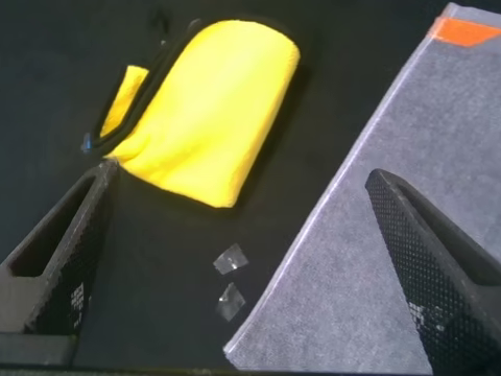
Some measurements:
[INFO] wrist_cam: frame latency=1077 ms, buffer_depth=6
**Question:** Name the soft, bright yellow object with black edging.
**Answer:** It is a folded yellow cloth.

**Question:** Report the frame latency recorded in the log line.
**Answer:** The frame latency recorded is 1077 ms.

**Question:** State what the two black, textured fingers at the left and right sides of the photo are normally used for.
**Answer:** Gripping and picking up objects

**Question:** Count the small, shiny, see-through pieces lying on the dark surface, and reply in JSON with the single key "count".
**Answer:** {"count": 2}

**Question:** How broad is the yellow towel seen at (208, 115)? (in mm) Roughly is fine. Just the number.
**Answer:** 103

